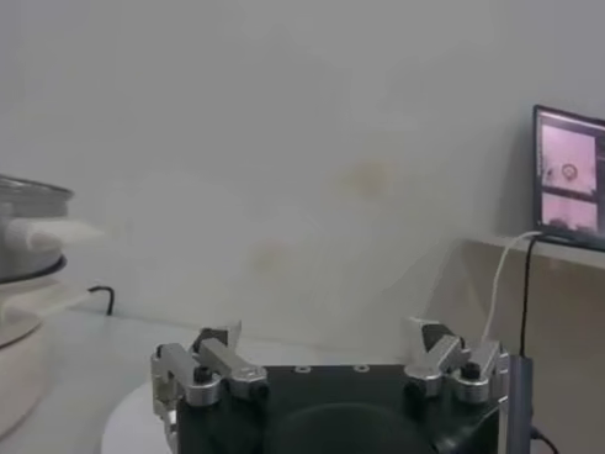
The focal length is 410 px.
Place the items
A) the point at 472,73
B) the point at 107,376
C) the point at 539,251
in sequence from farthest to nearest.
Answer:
the point at 472,73 → the point at 539,251 → the point at 107,376

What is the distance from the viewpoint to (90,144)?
710mm

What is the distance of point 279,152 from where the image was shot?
74.2 centimetres

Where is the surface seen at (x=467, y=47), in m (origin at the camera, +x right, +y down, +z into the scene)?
(0.320, -0.347, 0.787)

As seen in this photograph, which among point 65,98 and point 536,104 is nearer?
point 65,98

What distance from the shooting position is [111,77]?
70.9 cm

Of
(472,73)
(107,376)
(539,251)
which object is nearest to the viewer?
(107,376)

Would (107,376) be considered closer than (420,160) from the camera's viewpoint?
Yes

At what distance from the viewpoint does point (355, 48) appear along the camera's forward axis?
2.479ft

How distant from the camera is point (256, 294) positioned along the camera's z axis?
746mm

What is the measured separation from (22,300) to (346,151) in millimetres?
571

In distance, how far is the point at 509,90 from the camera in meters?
0.801

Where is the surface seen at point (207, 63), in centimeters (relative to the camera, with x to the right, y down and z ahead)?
(-16.9, -28.9, 72.4)

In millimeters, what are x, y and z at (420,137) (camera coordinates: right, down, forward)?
(226, -170, 776)

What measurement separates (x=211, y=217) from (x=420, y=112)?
0.440 metres

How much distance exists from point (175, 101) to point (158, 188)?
0.510 ft

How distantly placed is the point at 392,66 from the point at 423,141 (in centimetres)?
15.2

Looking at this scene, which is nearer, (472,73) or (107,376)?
(107,376)

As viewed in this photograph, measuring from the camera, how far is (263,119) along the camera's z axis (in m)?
0.737

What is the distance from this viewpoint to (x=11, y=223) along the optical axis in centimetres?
31.5

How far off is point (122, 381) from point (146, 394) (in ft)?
0.253

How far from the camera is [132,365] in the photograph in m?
0.534

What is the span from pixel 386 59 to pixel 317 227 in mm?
340
